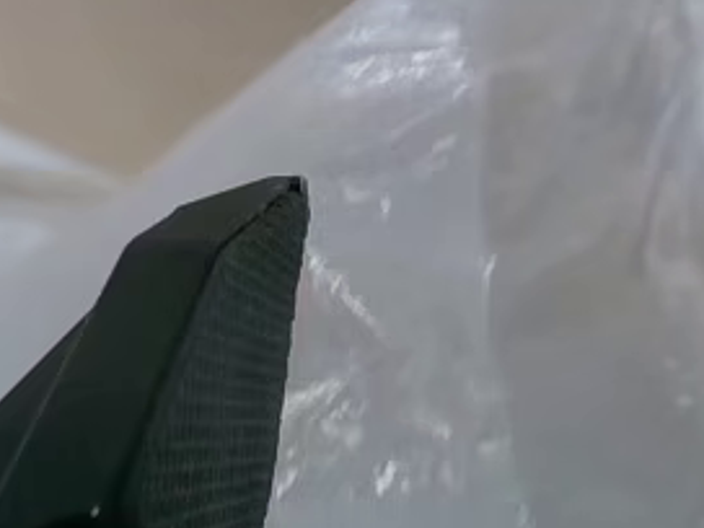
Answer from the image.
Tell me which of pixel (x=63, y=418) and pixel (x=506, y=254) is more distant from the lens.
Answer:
pixel (x=506, y=254)
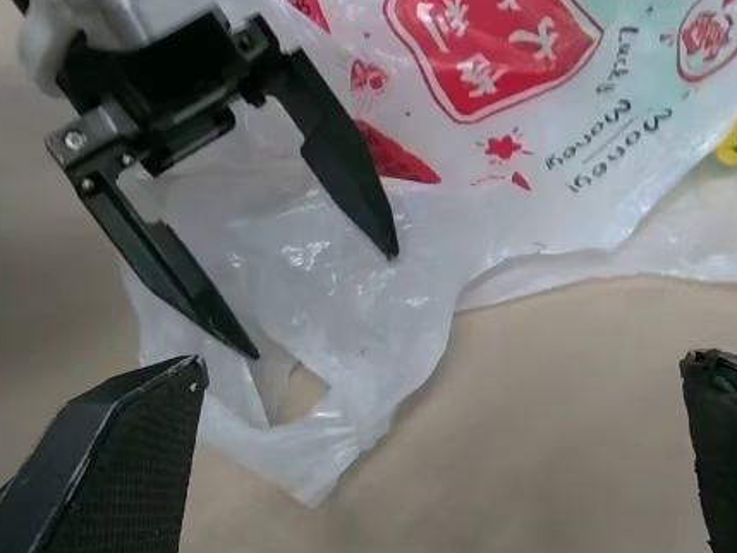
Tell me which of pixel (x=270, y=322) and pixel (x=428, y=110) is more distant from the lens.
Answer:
pixel (x=428, y=110)
